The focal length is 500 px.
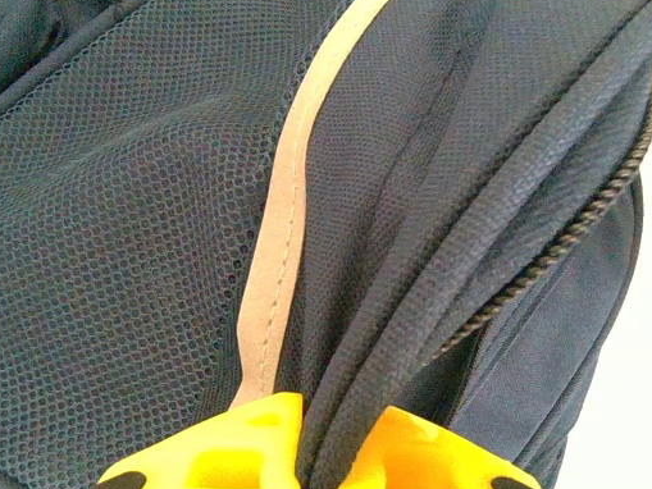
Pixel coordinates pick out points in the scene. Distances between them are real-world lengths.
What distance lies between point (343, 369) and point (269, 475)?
17mm

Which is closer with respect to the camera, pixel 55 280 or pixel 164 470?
pixel 164 470

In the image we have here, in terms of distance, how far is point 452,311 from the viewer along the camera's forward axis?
0.229 ft

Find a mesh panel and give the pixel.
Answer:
(97, 242)

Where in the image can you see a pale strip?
(290,192)

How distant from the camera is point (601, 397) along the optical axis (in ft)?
1.090

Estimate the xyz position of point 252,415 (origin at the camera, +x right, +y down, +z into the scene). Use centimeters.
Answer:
(-1.2, 2.8, 7.9)

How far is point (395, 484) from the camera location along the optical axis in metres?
0.070

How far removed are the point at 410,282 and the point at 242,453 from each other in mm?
34

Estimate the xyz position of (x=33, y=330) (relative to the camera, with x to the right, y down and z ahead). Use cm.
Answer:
(-7.9, 2.3, 13.1)

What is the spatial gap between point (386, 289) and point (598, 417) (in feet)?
1.085

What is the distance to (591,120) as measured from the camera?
0.068 meters

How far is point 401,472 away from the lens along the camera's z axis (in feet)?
0.230

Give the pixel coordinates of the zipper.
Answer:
(547, 260)

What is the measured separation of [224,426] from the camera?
75mm

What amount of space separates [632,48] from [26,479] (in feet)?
0.508

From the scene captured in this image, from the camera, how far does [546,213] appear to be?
69 millimetres

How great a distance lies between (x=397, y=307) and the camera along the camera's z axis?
0.069 m

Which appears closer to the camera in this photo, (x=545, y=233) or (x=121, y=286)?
(x=545, y=233)
